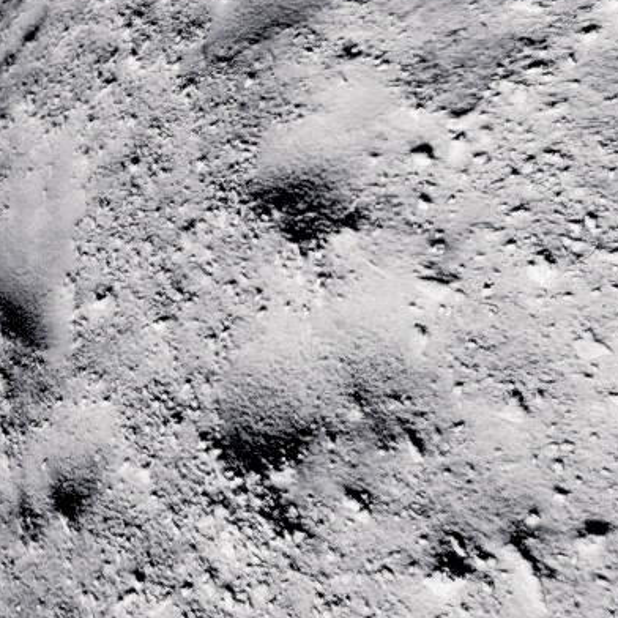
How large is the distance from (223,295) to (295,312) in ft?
1.50

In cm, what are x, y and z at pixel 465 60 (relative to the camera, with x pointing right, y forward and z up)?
(62, 191, 99)

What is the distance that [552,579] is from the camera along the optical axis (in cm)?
152

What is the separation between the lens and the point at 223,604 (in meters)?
2.18

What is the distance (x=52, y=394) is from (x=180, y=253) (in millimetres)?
1264

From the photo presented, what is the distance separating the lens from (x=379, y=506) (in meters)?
1.86

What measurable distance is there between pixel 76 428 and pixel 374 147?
2255 mm

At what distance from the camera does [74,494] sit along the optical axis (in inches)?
113

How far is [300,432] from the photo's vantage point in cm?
209

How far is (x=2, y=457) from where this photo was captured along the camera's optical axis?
132 inches

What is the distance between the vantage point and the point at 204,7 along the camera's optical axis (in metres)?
3.01

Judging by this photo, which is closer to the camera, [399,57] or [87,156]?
[399,57]

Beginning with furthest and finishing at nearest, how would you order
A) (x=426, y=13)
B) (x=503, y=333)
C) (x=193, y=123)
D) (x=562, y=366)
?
(x=193, y=123)
(x=426, y=13)
(x=503, y=333)
(x=562, y=366)

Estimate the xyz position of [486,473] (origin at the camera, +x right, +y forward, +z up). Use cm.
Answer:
(57, 166, -52)

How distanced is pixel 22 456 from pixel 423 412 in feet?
8.57

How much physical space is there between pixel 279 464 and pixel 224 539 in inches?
16.7

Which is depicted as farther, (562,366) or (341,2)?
(341,2)

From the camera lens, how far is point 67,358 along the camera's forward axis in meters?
3.13

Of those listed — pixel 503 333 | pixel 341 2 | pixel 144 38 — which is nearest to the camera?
pixel 503 333

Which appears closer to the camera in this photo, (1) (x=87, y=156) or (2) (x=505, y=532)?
(2) (x=505, y=532)

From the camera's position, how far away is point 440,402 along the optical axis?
1.78 metres

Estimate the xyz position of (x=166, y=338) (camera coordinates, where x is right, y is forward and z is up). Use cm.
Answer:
(-73, 265, -14)

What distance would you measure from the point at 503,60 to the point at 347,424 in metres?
1.51
